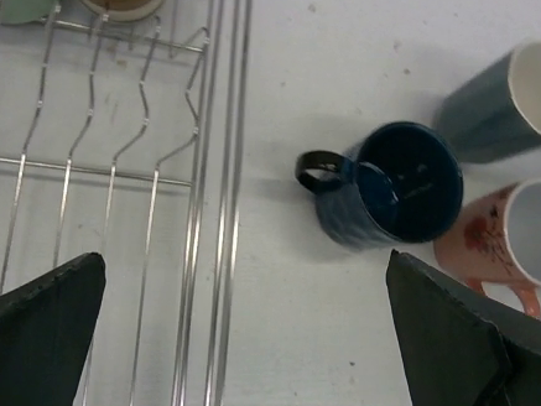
In the horizontal range covered by the salmon-handled cup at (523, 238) and the blue mug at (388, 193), is the salmon-handled cup at the left or right end? -> Right.
Does moving the blue mug rightward, as the camera sees it, eat into the gap between it and the salmon-handled cup? -> Yes.
